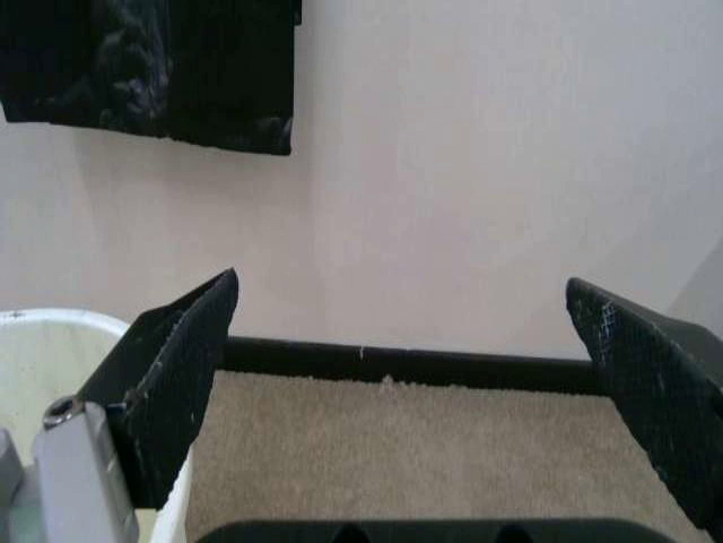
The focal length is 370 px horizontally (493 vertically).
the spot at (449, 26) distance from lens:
44 cm.
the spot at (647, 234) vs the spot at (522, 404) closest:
The spot at (647, 234).
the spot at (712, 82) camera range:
45 cm.
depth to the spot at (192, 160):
50 cm.
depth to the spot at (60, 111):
42 cm.
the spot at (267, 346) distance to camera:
60 cm.
